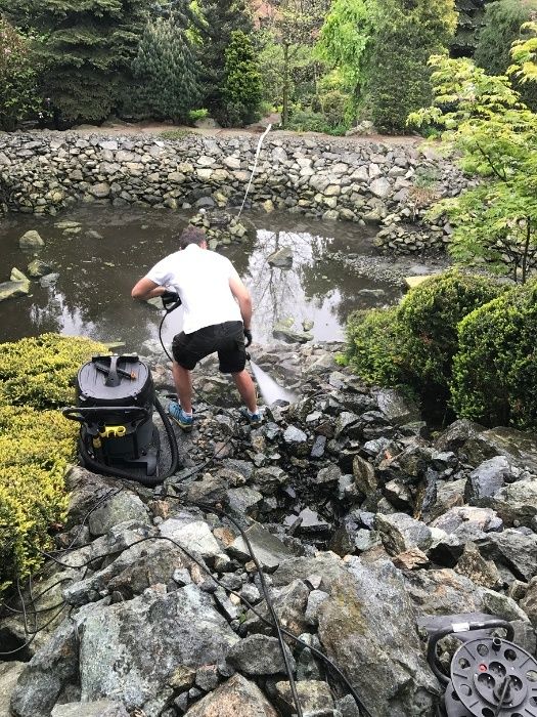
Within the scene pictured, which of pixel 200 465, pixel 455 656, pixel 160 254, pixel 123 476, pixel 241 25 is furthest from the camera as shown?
pixel 241 25

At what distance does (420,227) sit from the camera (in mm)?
10586

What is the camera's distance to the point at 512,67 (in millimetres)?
5328

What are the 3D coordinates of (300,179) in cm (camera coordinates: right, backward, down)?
(68, -1203, -380)

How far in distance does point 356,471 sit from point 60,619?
2348mm

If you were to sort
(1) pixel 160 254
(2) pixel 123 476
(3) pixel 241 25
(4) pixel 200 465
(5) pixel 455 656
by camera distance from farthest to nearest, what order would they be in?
(3) pixel 241 25, (1) pixel 160 254, (4) pixel 200 465, (2) pixel 123 476, (5) pixel 455 656

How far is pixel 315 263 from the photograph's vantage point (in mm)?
9930

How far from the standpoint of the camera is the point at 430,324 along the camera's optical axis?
15.3ft

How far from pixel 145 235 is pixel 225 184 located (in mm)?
2349

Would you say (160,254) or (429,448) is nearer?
(429,448)

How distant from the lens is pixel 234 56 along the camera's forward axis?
13141 mm

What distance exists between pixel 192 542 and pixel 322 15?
1710 centimetres

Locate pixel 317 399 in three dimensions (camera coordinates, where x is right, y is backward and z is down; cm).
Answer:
(44, -506, 37)

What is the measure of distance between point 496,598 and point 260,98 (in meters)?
13.6

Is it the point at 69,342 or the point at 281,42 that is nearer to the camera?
the point at 69,342

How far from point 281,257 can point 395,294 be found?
215 cm

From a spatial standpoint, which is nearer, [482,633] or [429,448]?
[482,633]

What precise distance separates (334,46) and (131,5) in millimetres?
4916

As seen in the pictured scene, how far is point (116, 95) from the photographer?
13.4 m

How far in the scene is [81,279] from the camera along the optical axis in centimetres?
899

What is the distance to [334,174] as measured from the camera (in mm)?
11969

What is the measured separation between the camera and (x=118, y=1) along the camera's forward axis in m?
12.8

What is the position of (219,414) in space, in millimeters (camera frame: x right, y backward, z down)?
(-442, -5090, 502)
